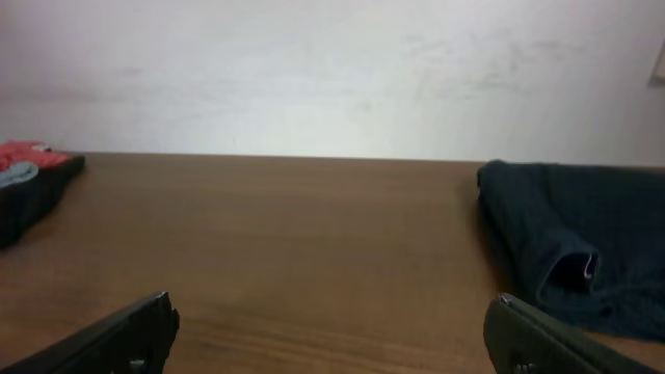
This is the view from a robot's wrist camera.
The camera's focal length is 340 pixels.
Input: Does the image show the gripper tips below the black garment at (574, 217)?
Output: Yes.
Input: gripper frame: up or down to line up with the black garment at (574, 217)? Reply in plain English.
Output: In the end effector's frame, the vertical direction toward the black garment at (574, 217) is down.
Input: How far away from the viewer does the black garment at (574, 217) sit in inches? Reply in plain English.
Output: Relative to the camera, the black garment at (574, 217) sits at a depth of 14.1 inches.
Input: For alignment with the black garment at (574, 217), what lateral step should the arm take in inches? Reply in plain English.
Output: The lateral offset of the black garment at (574, 217) from the gripper fingertips is 10.2 inches to the right.
